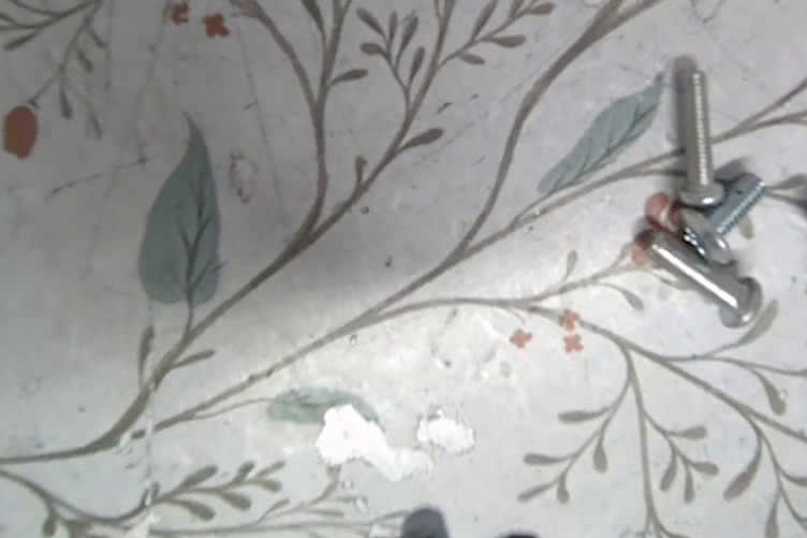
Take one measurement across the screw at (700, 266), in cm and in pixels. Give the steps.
Real size: about 2.3 cm
Edge pixels: (664, 233), (755, 317)
Size in the image = sqrt((755 - 664)^2 + (317 - 233)^2) = 124 px
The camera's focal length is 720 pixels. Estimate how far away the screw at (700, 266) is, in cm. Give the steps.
Distance = focal length * real size / size in the image = 720 * 2.3 / 124 = 13.4 cm
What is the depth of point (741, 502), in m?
0.151
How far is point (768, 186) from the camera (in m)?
0.132
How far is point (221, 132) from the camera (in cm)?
12.1
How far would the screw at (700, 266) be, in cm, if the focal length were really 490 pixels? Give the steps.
Distance = focal length * real size / size in the image = 490 * 2.3 / 124 = 9.1 cm
